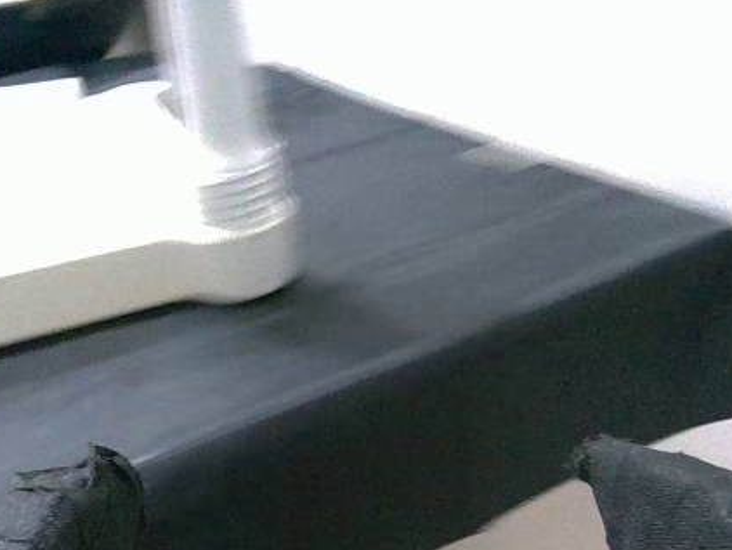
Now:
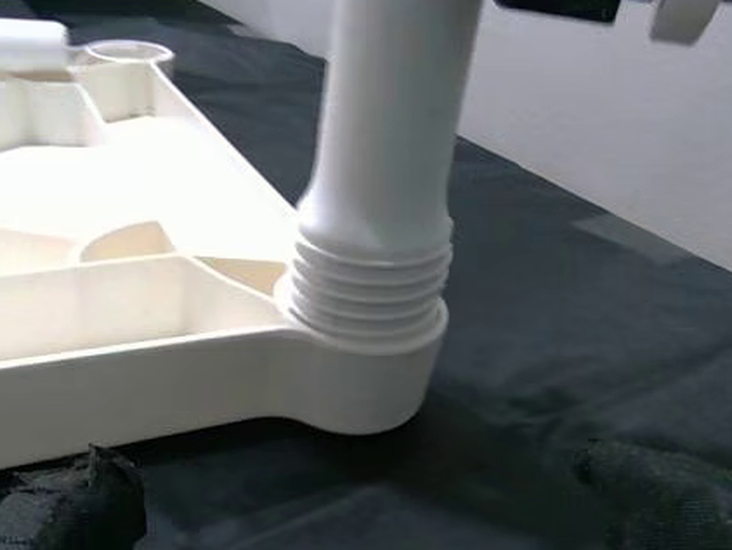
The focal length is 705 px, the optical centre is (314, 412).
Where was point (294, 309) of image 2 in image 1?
[173, 226]
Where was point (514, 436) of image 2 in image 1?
[328, 288]
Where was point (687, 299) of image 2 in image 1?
[513, 186]
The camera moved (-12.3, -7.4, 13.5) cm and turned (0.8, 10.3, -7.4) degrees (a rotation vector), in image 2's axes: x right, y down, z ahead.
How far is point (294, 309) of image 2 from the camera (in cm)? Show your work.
In image 1: (173, 226)
Lens distortion: small
With the camera's turn undone = (173, 226) rotated by (-0.8, -10.3, 7.4) degrees = (62, 201)
Disparity in x = 62 - 294 = -232 px
Pixels from centre = 62 - 314 = -252 px
Depth = (focal length * move right - pixels from centre * move ahead) / disparity = (705 * (-12.3) - (-252) * 13.5) / (-232) = (-8671.5 - (-3402)) / (-232) = -5269.5 / (-232) = 22.7 cm
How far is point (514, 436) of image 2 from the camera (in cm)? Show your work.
In image 1: (328, 288)
Lens distortion: small
With the camera's turn undone = (328, 288) rotated by (-0.8, -10.3, 7.4) degrees = (216, 291)
Disparity in x = 216 - 514 = -298 px
Pixels from centre = 216 - 314 = -98 px
Depth = (focal length * move right - pixels from centre * move ahead) / disparity = (705 * (-12.3) - (-98) * 13.5) / (-298) = (-8671.5 - (-1323)) / (-298) = -7348.5 / (-298) = 24.7 cm
